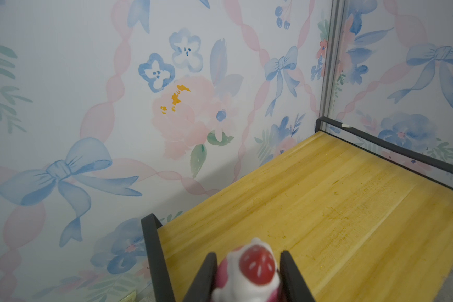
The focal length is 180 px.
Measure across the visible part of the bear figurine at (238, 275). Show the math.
Actual span ≈ 2.7 cm
Endpoints: (215, 275), (279, 275)
Apparent span = 279 - 215 = 64 px
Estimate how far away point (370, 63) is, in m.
0.58
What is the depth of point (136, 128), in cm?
34.7
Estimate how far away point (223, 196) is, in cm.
23.1
